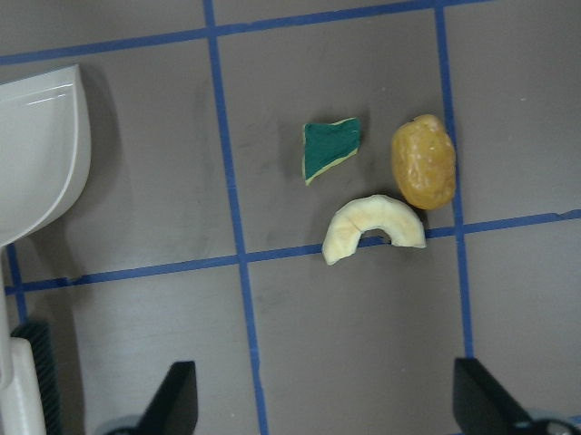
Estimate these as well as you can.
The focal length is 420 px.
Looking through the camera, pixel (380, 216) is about 426mm away.
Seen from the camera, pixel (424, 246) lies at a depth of 434mm.
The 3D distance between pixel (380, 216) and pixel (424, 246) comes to 57mm.
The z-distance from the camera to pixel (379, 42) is 434mm.
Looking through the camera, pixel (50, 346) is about 458mm away.
